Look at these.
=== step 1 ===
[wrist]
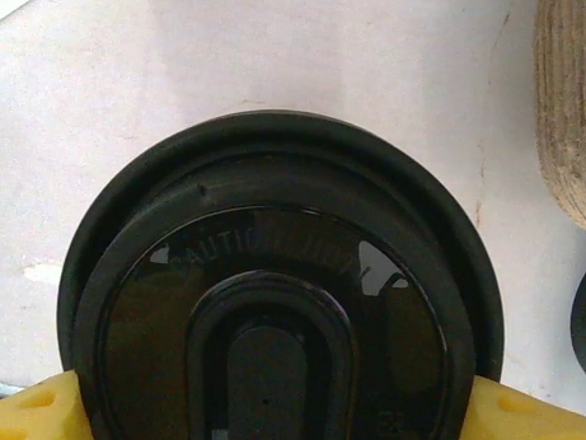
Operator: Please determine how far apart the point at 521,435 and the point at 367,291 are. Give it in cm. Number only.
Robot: 3.0
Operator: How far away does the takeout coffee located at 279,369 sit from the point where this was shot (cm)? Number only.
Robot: 8.0
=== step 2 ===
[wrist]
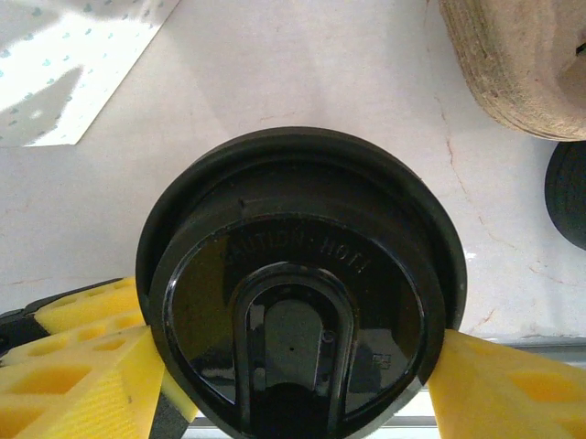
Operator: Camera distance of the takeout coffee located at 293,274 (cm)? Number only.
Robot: 7.7
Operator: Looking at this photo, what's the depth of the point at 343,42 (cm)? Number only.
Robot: 18.6
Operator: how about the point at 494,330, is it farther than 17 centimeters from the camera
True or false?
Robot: True
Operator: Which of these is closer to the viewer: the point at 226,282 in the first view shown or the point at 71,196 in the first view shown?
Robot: point at 226,282 in the first view shown
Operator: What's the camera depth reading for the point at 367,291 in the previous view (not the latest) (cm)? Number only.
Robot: 8.1
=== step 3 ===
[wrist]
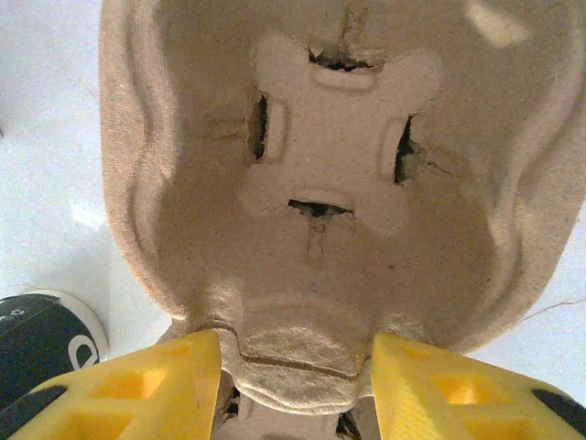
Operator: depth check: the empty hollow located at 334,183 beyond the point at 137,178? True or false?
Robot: True
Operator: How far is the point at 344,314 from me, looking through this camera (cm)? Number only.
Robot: 9.5
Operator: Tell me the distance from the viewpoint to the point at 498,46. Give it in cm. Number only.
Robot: 8.1
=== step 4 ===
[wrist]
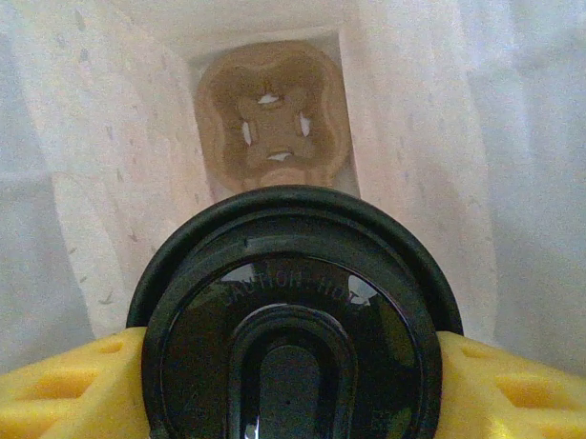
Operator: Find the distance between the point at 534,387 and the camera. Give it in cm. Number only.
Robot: 7.2
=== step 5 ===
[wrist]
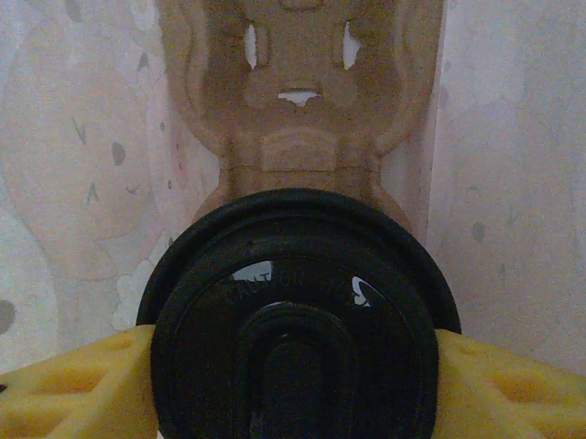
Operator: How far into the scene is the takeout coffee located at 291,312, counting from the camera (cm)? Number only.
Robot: 8.0
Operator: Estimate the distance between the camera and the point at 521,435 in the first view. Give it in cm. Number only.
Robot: 7.2
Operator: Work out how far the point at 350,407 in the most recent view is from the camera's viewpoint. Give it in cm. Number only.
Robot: 8.1
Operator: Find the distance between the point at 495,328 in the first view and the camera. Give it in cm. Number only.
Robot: 9.4
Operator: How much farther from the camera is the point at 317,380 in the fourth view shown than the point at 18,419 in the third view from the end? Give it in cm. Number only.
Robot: 2.5
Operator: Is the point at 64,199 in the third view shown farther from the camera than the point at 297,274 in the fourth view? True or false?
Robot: True
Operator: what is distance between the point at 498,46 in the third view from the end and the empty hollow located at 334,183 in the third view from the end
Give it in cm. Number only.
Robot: 5.8
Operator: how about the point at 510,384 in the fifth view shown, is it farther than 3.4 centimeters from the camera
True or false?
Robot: True
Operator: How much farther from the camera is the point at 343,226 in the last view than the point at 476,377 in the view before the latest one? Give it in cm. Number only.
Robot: 2.3
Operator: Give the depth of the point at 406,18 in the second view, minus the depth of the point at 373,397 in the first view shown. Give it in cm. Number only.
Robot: 9.6
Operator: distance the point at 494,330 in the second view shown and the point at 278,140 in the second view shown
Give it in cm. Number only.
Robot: 20.5
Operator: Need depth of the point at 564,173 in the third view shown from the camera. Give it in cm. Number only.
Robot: 7.3
